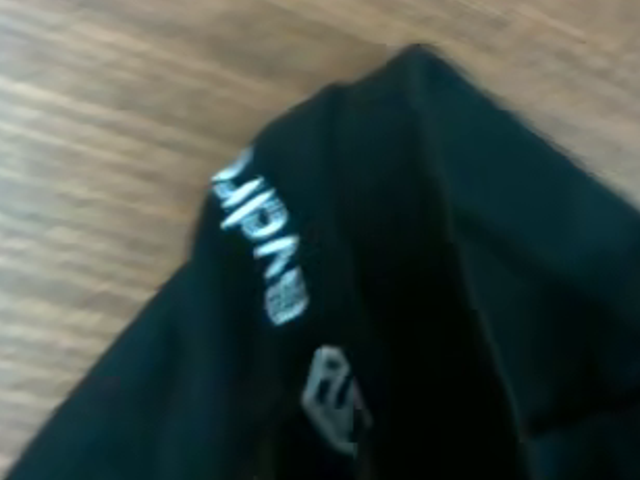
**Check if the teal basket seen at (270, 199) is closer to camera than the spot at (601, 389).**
not in view

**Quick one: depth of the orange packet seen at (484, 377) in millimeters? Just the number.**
not in this picture

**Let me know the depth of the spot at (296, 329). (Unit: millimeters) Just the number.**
123

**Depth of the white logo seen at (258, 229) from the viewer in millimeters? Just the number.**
121

